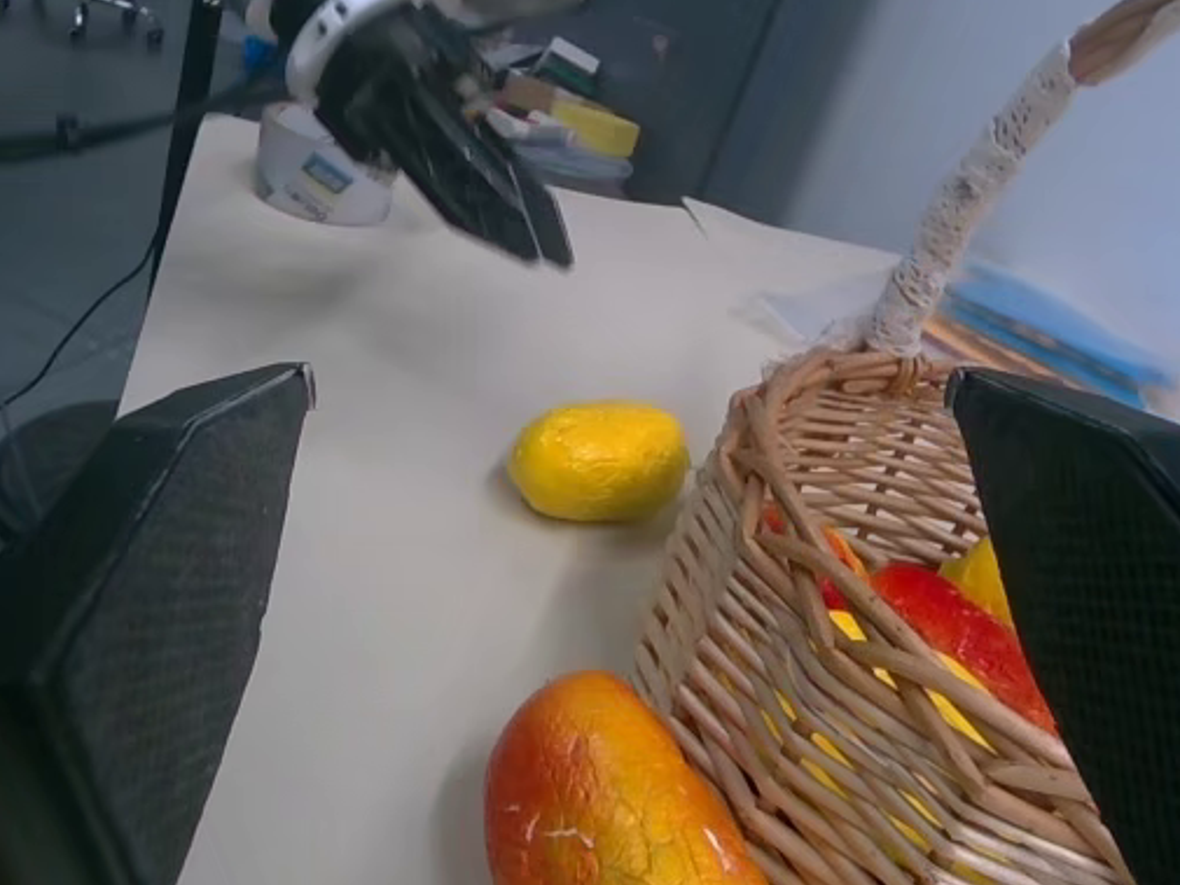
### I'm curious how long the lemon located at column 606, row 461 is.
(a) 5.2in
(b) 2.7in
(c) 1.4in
b

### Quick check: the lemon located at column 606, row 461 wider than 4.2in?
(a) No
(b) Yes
a

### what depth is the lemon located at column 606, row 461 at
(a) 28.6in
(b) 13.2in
b

